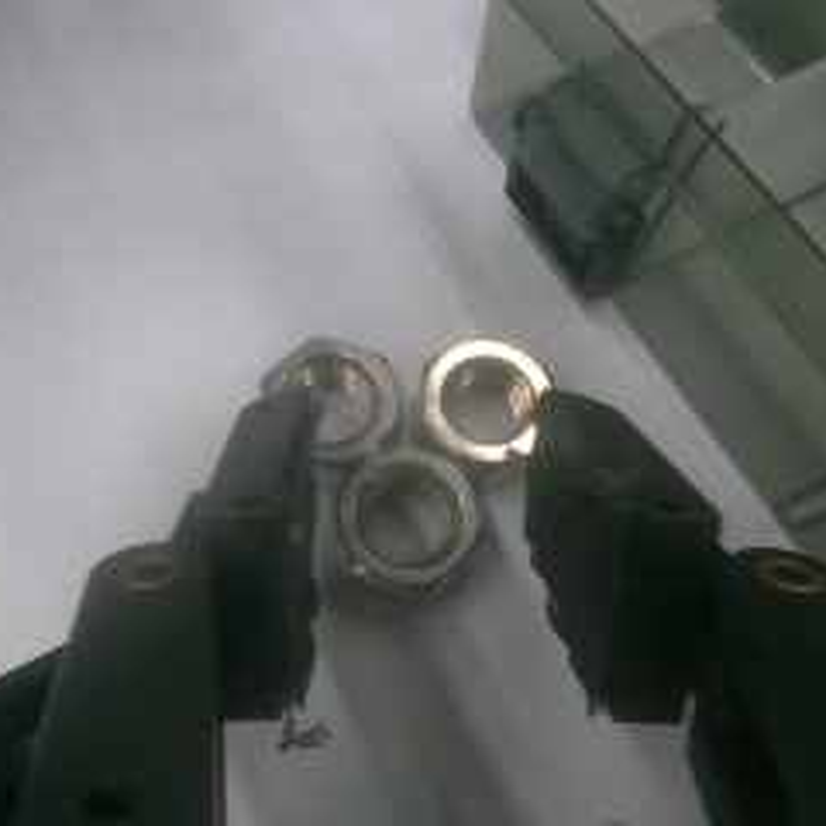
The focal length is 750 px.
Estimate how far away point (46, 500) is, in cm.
11.8
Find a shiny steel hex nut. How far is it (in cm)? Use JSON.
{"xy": [404, 473], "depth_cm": 11.2}
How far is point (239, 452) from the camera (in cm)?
8.2
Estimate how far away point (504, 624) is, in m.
0.11
